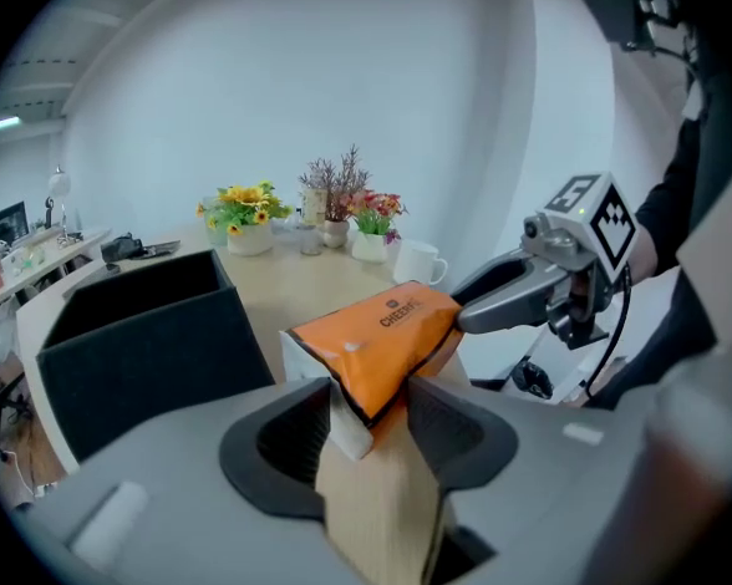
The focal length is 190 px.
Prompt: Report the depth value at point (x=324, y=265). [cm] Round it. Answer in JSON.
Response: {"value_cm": 45}

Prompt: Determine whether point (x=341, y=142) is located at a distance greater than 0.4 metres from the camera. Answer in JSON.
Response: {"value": true}

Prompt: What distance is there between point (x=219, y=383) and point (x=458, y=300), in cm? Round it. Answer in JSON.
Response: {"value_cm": 24}

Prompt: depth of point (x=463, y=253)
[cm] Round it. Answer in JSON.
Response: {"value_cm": 92}

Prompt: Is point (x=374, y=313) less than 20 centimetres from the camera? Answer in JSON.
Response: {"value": true}

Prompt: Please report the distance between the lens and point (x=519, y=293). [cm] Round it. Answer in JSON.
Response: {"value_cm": 12}

